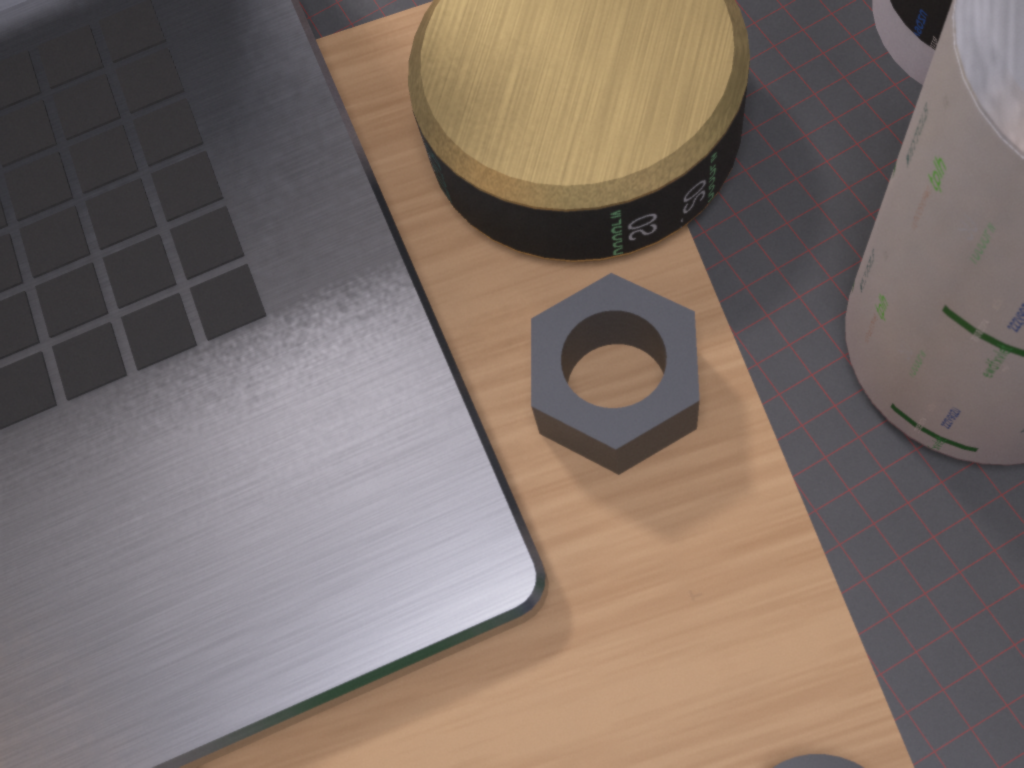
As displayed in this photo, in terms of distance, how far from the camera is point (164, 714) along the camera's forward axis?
26.0cm

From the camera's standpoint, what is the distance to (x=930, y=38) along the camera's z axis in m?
0.294

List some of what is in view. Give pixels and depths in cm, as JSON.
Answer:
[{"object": "nut", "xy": [601, 326], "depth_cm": 28.1}]

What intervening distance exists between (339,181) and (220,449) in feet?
0.255

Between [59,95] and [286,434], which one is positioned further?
[59,95]

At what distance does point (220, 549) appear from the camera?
27.2cm

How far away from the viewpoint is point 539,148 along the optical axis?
0.902 feet

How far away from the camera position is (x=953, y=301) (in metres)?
0.212

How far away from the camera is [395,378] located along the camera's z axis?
283mm

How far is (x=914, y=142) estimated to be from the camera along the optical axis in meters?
0.205

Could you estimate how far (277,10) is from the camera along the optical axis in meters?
0.329

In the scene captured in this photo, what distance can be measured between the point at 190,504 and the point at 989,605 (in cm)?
18.6

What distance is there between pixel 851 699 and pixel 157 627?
0.158 m

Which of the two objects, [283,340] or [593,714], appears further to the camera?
[283,340]

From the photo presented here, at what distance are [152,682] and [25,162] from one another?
0.151m

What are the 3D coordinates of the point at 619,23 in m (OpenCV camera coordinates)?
(0.026, -0.089, 0.285)

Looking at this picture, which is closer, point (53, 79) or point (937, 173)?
point (937, 173)

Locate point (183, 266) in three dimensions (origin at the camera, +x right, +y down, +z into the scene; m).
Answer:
(-0.085, -0.030, 0.301)
